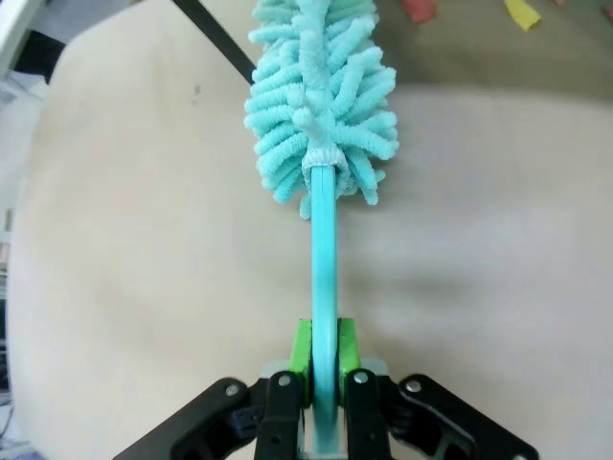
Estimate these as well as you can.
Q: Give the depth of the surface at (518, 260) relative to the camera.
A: 17.7 cm
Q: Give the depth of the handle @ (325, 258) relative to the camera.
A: 12.8 cm
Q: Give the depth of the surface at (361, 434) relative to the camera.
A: 7.9 cm
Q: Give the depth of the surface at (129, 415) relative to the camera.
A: 24.8 cm
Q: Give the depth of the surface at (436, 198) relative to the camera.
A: 19.8 cm
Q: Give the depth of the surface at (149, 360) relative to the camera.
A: 24.6 cm
